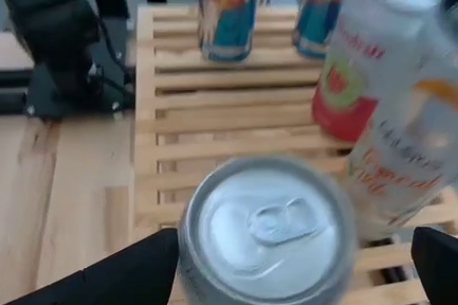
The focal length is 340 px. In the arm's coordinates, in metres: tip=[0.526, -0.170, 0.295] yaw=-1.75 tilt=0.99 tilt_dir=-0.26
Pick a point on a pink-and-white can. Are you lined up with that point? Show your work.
Pink-and-white can: at (269, 257)
Going straight down, the gripper lands at: (299, 238)
Offset right in the image ~ -0.010 m
Offset up in the image ~ -0.007 m
Image right, in the arm's axes = (cos(yaw), sin(yaw)) = (cos(-1.75), sin(-1.75)) = (-0.178, -0.984)
Image up, in the arm's axes = (-sin(yaw), cos(yaw)) = (0.984, -0.178)
Move = offset right * image right + offset up * image up = -0.010 * (-0.178, -0.984) + (-0.007) * (0.984, -0.178) = (-0.005, 0.011) m
Goal = tip + move = (0.526, -0.170) + (-0.005, 0.011) = (0.521, -0.159) m
Distance to move = sqrt((-0.005)**2 + 0.011**2) = 0.012 m
Lined up (within 0.02 m)? 0.012 < 0.02, so yes
